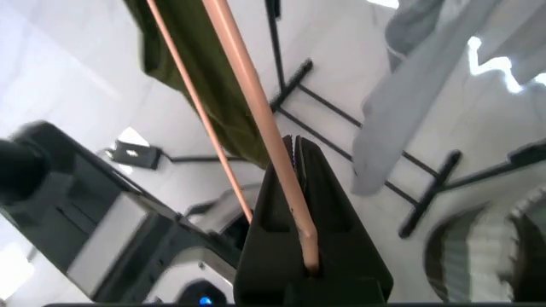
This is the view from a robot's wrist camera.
**Question:** Find which of point column 21, row 23 and point column 127, row 129 lies farther from the camera.
**Answer:** point column 21, row 23

**Question:** What's the z-distance of point column 411, row 240 from the camera in mm? No need to be exact. Digits only.
**Answer:** 1022

**Question:** Report the point-to-point distance between point column 175, row 128 and point column 21, row 23. I need it in mm. No need to be exact. Digits only.
**Answer:** 1165

**Question:** Is point column 392, row 257 farther from the camera than point column 484, row 86?
**Answer:** No

**Question:** Estimate the camera's range to point column 175, row 128. I need it in mm. No need to be exact. Digits only.
**Answer:** 1246

**Question:** Distance of point column 494, row 90 from the lens in mm? No need to be exact. Digits only.
**Answer:** 1158

